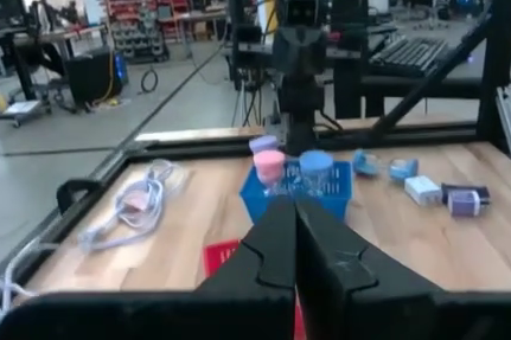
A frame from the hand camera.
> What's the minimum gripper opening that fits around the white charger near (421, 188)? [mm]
45 mm
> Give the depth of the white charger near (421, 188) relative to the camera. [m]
The white charger near (421, 188) sits about 0.561 m away.
